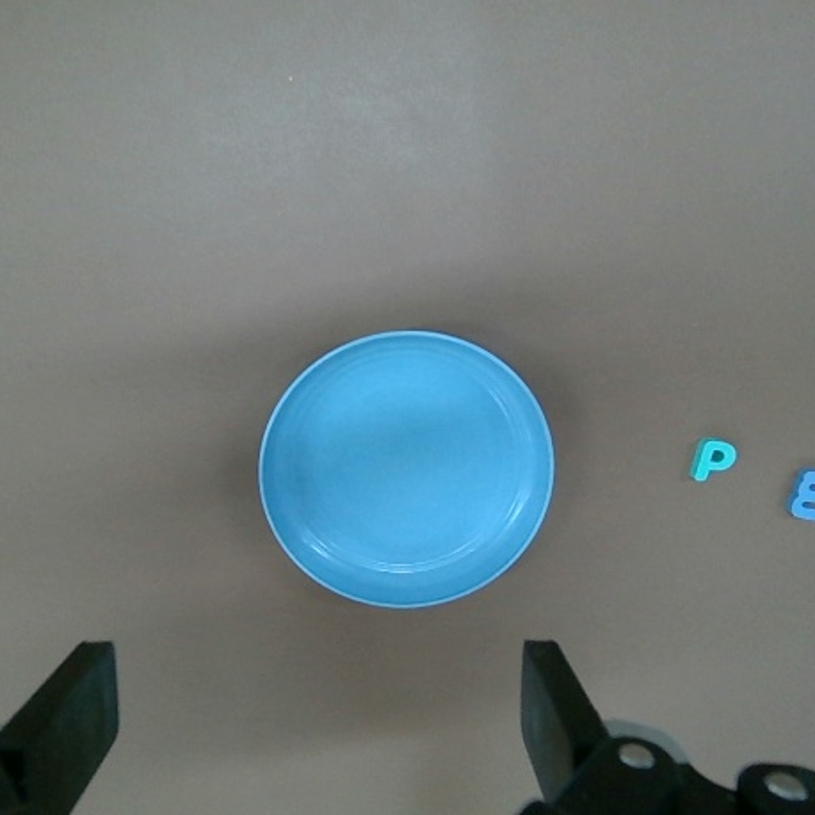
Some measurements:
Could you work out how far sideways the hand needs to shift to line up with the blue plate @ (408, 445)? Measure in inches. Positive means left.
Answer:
-1.6
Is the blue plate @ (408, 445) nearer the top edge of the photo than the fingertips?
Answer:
yes
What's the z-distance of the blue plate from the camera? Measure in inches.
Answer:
18.9
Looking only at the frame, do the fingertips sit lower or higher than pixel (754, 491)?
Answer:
lower
